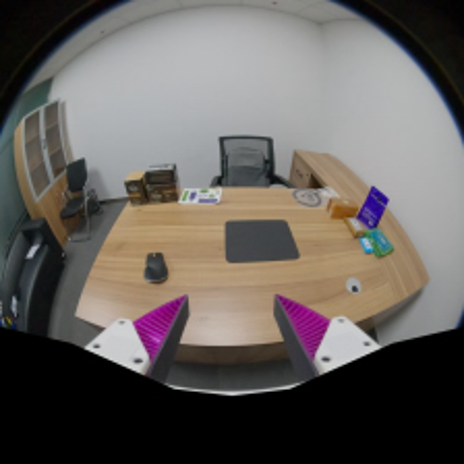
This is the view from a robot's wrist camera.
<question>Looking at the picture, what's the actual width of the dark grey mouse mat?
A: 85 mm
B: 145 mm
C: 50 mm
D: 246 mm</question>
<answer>D</answer>
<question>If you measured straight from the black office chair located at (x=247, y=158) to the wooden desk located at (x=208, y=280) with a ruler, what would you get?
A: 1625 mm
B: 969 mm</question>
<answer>B</answer>
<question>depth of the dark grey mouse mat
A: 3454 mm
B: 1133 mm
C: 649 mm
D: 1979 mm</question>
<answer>C</answer>
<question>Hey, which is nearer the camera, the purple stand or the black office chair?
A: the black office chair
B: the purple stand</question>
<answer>B</answer>
